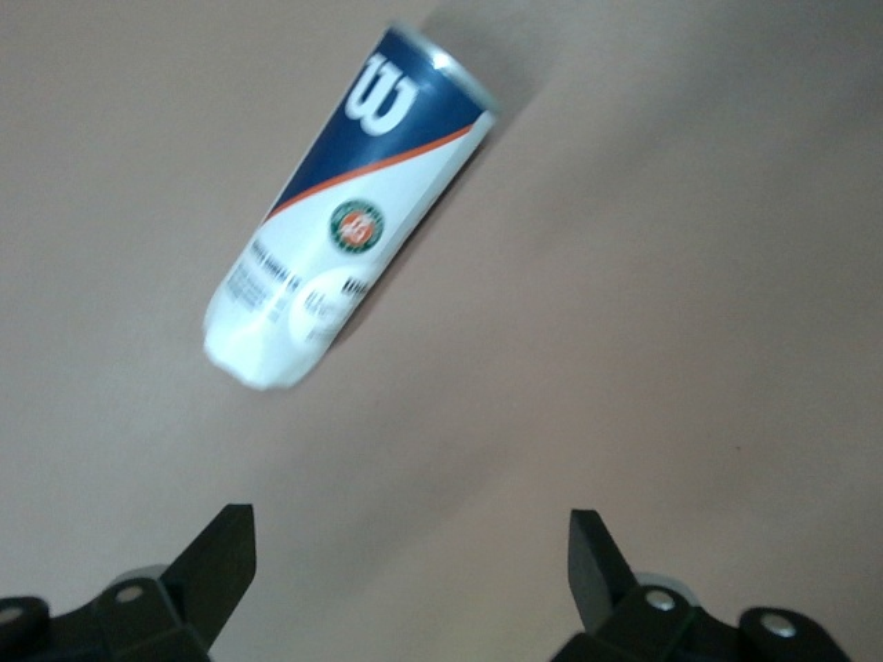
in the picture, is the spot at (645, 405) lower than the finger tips no
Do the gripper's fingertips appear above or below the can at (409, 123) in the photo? below
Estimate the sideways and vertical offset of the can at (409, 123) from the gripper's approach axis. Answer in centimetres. left by 0.8 / up by 15.7
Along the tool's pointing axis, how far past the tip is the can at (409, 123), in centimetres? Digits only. 11.0
